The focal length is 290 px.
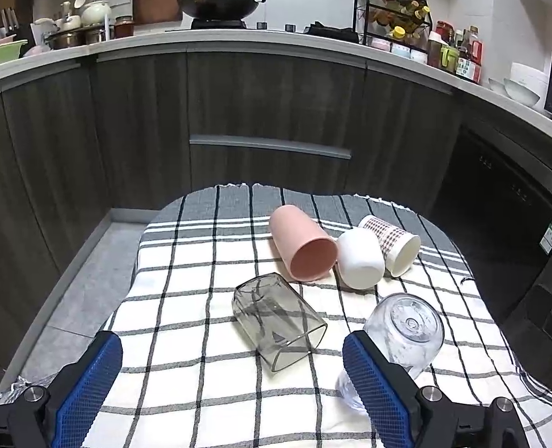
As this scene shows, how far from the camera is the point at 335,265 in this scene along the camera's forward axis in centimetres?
43.9

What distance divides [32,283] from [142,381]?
714 mm

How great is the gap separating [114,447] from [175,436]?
0.060 meters

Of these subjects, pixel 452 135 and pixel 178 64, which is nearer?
pixel 178 64

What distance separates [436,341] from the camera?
7.58 inches

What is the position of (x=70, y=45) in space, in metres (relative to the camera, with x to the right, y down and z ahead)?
(-0.986, -0.969, 1.017)

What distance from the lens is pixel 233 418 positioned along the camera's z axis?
23.1 cm

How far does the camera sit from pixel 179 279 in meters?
0.373

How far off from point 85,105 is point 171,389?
1043 mm

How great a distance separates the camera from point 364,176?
109.5 centimetres

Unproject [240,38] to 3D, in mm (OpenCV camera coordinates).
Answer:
(-87, -591, 791)

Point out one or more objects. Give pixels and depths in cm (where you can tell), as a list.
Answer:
- small table (180, 319): 32.0 cm
- patterned paper cup (393, 240): 41.0 cm
- grey square cup (276, 321): 27.8 cm
- white cup (360, 259): 37.3 cm
- pink cup (303, 245)

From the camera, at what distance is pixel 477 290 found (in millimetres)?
428

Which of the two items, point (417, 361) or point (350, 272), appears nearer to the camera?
point (417, 361)

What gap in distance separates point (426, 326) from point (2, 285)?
0.892 m

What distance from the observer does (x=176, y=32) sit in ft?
2.496

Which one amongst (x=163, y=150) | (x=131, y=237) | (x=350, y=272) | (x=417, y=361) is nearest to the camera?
(x=417, y=361)

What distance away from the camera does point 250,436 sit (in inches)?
8.56
